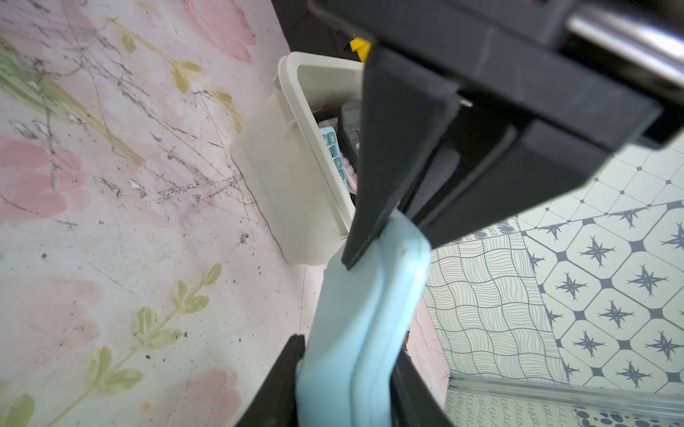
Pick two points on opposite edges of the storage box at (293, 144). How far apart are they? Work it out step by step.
Physical size: about 22.2 cm
Opposite edges: (287, 261), (299, 52)
Size in the image = sqrt((299 - 287)^2 + (261 - 52)^2) = 209 px
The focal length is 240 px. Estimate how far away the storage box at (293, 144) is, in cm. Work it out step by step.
Distance = focal length * physical size / size in the image = 240 * 22.2 / 209 = 25.5 cm
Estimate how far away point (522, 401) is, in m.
0.618
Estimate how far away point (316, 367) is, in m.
0.067
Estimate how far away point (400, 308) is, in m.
0.063
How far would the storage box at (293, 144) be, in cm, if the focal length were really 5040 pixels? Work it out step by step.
Distance = focal length * physical size / size in the image = 5040 * 22.2 / 209 = 535.3 cm
